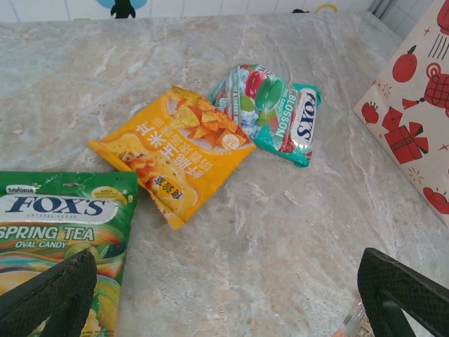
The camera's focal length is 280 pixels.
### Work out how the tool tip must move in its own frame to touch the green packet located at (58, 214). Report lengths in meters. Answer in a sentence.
Using the gripper's own axes, the move from the fingertips to the green packet located at (58, 214) is 0.142 m to the left, 0.067 m down and 0.118 m forward.

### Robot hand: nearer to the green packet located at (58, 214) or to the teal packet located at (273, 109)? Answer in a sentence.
Of the green packet located at (58, 214) and the teal packet located at (273, 109), the one closer to the gripper's fingertips is the green packet.

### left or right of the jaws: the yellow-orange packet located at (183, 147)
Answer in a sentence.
Measured against the claw, the yellow-orange packet located at (183, 147) lies left.

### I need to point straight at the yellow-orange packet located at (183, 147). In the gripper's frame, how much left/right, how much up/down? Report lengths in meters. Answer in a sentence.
The in-plane displacement from the gripper axis to the yellow-orange packet located at (183, 147) amounts to 0.047 m to the left and 0.046 m down.

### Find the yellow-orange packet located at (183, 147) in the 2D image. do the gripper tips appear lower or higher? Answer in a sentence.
The gripper tips are lower in the 2D image.

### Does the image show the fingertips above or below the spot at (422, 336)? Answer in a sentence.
The fingertips appear above the spot at (422, 336) in the image.

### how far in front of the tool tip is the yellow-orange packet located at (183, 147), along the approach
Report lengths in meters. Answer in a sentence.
Projected onto the approach axis, the distance from the fingertips to the yellow-orange packet located at (183, 147) comes to 0.214 m.

